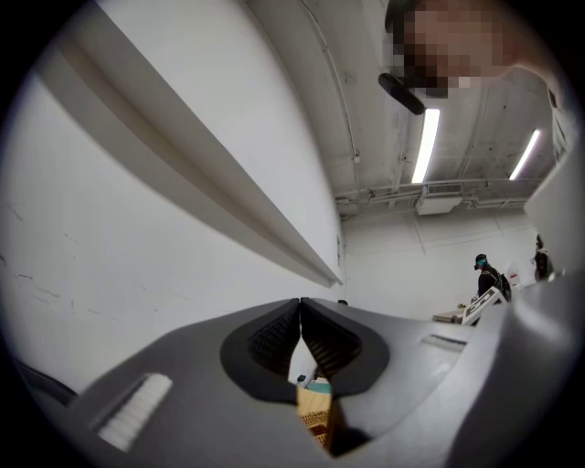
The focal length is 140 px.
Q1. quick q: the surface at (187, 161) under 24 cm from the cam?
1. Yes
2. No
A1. 2

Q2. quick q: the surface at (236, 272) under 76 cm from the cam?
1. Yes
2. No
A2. 1

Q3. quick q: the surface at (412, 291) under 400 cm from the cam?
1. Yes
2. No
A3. 1

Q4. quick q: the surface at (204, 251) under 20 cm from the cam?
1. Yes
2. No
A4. 2

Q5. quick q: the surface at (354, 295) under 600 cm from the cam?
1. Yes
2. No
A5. 1

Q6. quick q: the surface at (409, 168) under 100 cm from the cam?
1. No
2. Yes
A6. 1

